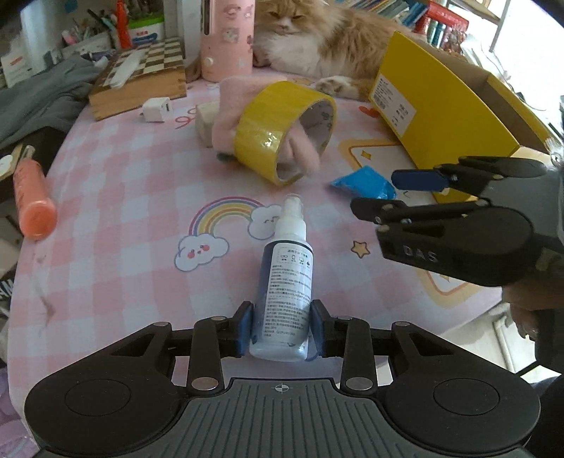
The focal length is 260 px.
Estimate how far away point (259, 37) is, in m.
0.353
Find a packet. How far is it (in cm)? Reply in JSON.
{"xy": [363, 183], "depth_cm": 21.1}
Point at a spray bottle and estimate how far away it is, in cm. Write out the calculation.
Location: (282, 282)
Endpoints: (260, 274), (312, 281)
Apparent span = √((312 - 260)² + (281 - 274)²) = 52 px
True span ≈ 2.9 cm
Distance = focal length × true span / apparent span = 260 × 2.9 / 52 = 14.5 cm
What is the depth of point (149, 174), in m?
0.224
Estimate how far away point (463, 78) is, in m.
0.285
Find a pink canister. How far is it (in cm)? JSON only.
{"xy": [227, 39], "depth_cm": 28.6}
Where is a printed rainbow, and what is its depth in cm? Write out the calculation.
Location: (222, 215)
Endpoints: (189, 226), (257, 201)
Apparent span = √((257 - 189)² + (226 - 201)²) = 72 px
True span ≈ 5.9 cm
Distance = focal length × true span / apparent span = 260 × 5.9 / 72 = 21.3 cm
